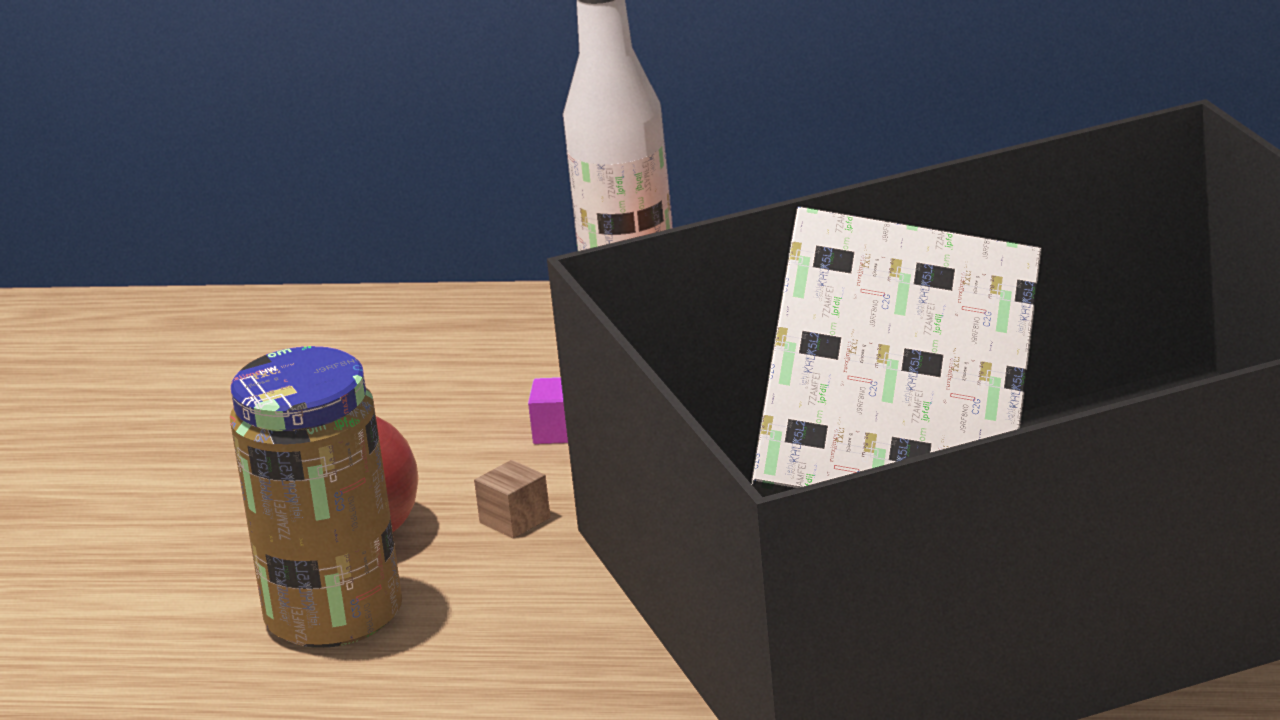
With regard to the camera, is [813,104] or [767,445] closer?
[767,445]

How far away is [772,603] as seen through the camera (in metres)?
1.56

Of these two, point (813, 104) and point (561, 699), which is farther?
point (813, 104)

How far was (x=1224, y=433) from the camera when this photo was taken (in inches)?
63.63

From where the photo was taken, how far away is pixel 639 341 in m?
1.83

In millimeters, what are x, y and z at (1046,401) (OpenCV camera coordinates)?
(237, 24, 1940)

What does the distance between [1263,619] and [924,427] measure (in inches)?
7.78

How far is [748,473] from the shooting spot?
1.89 metres

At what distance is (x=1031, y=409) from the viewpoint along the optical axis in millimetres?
1939

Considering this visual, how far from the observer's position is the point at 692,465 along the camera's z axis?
1.62 m

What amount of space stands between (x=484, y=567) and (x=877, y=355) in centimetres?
28.7

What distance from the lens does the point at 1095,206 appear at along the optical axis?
189.6 centimetres

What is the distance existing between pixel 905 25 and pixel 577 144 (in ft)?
1.14

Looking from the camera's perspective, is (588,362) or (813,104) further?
(813,104)

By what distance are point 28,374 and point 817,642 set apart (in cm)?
71.5

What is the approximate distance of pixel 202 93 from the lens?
2.39 meters

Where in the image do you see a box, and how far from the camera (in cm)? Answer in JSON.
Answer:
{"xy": [891, 347], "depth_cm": 168.3}

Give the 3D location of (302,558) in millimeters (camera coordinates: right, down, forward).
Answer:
(-178, 104, 1750)
